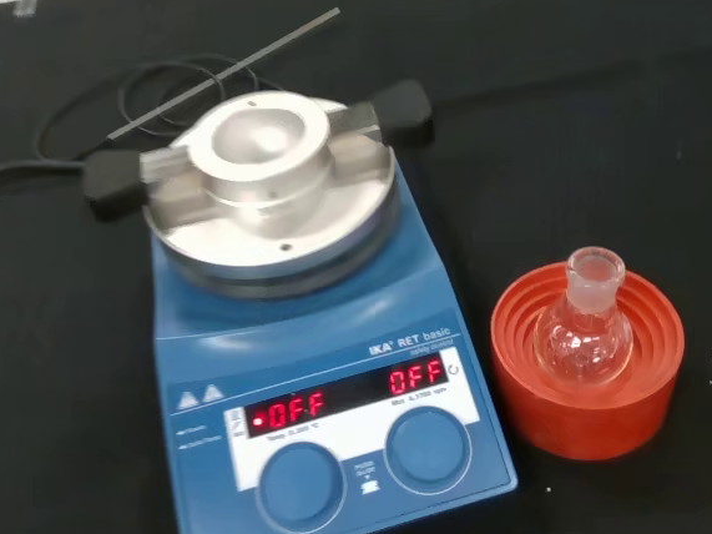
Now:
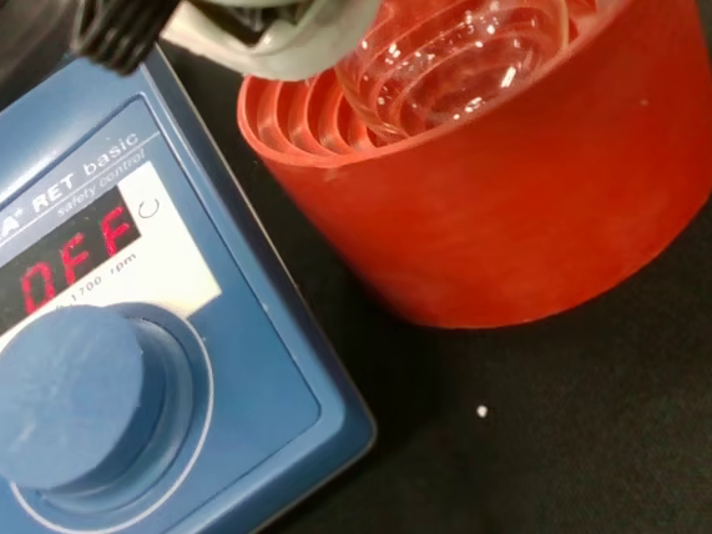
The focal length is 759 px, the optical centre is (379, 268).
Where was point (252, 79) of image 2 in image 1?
[496, 316]
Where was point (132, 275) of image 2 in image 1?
[443, 397]
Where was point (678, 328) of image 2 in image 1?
[625, 487]
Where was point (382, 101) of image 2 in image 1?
[550, 356]
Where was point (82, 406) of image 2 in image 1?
[439, 455]
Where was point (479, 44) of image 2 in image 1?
[596, 354]
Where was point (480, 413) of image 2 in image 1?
[548, 490]
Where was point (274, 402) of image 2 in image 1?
[493, 471]
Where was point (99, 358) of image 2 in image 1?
[446, 439]
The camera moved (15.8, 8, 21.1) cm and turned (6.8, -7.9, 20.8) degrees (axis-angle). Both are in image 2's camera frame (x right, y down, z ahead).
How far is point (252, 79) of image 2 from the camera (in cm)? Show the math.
Same point in image 1: (496, 316)
Lens distortion: small
Without the rotation = (496, 316) rotated by (-6.8, 7.9, -20.8) degrees = (633, 342)
Shift in x = 633 - 252 = 381 px
Pixels from centre = 633 - 379 = 254 px
Depth = (focal length * move right - pixels from centre * move ahead) / shift = (759 * 15.8 - 254 * 21.1) / 381 = (11992.2 - 5359.4) / 381 = 6632.8 / 381 = 17.4 cm
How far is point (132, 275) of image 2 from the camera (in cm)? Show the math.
Same point in image 1: (443, 397)
Lens distortion: small
Without the rotation = (443, 397) rotated by (-6.8, 7.9, -20.8) degrees = (612, 442)
Shift in x = 612 - 132 = 480 px
Pixels from centre = 612 - 379 = 233 px
Depth = (focal length * move right - pixels from centre * move ahead) / shift = (759 * 15.8 - 233 * 21.1) / 480 = (11992.2 - 4916.3) / 480 = 7075.9 / 480 = 14.7 cm
